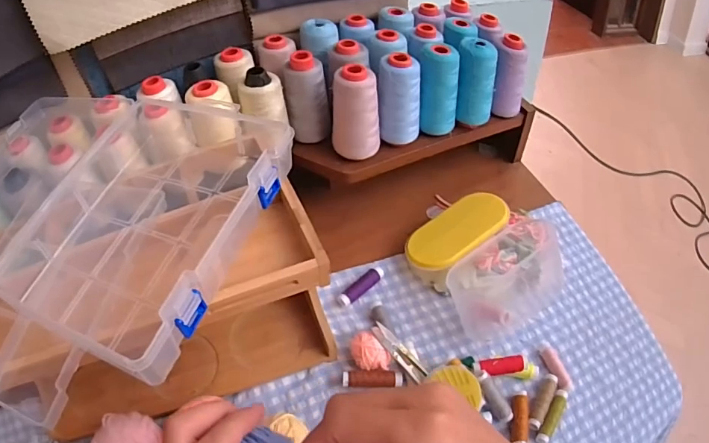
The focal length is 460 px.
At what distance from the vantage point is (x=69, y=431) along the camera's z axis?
1.259 feet

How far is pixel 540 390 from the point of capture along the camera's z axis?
0.45 m

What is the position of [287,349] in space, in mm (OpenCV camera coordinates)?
(-68, 134, 465)

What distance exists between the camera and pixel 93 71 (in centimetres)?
45.0

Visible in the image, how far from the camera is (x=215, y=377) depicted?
436 millimetres

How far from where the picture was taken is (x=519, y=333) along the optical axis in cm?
49.8

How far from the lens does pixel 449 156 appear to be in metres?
0.67

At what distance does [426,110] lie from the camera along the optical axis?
0.53m

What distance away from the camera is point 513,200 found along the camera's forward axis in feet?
2.03

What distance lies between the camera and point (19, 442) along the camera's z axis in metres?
0.37

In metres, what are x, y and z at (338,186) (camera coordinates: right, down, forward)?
(-0.021, -0.046, 0.622)

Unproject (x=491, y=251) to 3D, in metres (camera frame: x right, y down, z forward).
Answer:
(0.163, 0.030, 0.523)
